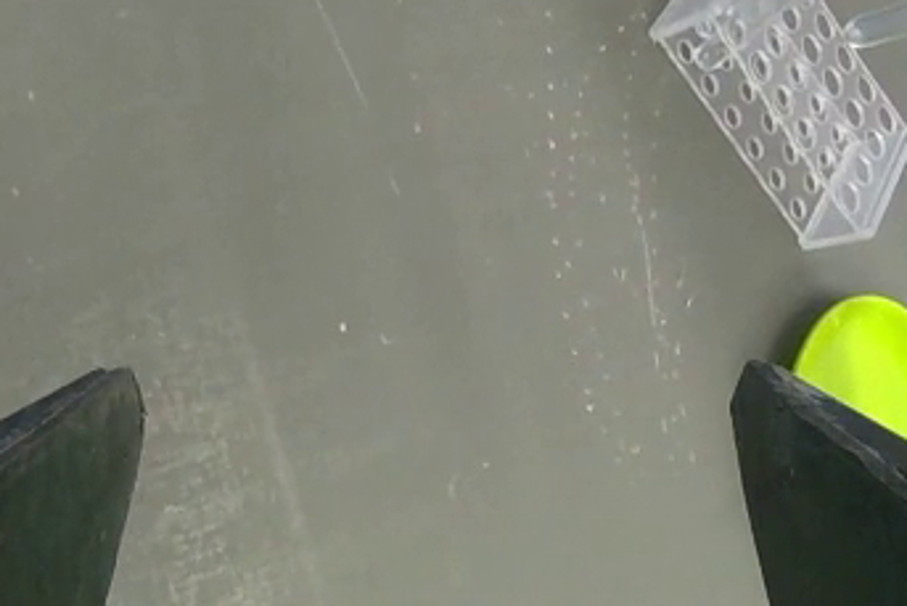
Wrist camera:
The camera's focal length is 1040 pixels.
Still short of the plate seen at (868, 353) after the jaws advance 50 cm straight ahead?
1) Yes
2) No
2)
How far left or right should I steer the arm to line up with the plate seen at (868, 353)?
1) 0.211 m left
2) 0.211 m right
2)
